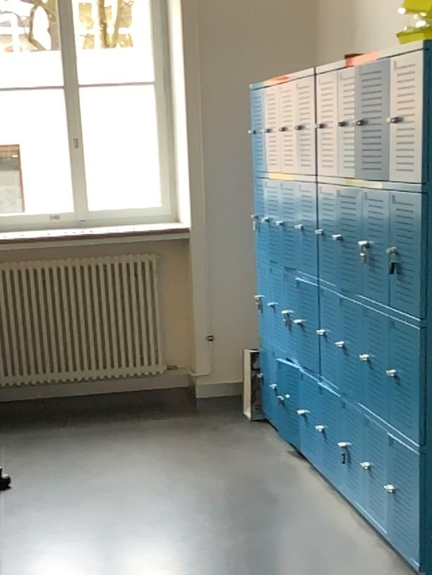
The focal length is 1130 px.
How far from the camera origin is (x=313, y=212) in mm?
4554

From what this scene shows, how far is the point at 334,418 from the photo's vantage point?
4475 mm

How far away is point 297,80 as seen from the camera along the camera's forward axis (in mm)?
4916

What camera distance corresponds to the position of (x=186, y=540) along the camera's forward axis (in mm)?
4212

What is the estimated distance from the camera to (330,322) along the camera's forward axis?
4.48 meters

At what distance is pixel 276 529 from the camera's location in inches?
169

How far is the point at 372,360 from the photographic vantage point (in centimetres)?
406
